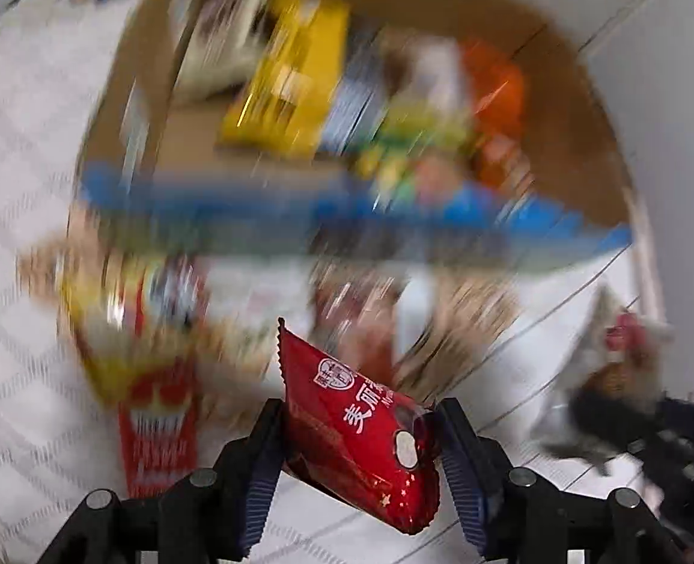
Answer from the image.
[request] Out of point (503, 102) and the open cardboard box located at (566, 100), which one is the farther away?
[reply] Point (503, 102)
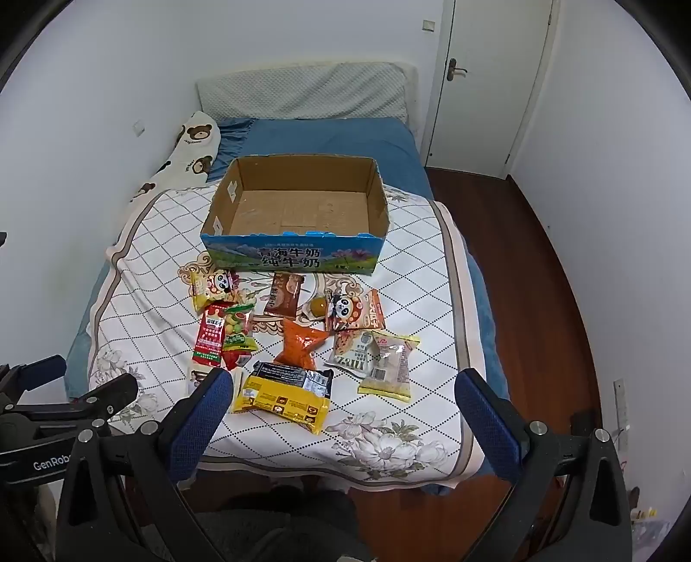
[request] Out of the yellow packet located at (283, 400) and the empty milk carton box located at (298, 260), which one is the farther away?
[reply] The empty milk carton box
